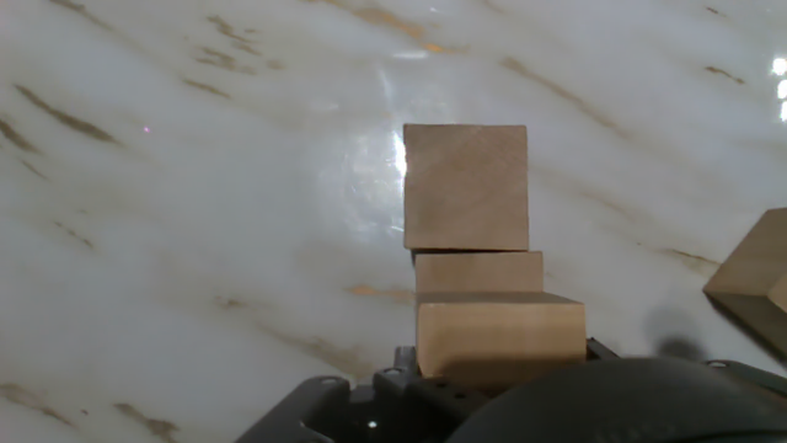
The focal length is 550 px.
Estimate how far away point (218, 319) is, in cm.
31.9
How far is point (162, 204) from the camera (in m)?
0.33
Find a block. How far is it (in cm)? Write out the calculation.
Location: (465, 179)
Opposite edges: (466, 126), (466, 249)
Span in pixels = 249 − 126 = 123 px
Physical span ≈ 5.7 cm
Depth = focal length × physical span ÷ span in pixels = 550 × 5.7 ÷ 123 = 25.5 cm
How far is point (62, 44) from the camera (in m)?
0.33
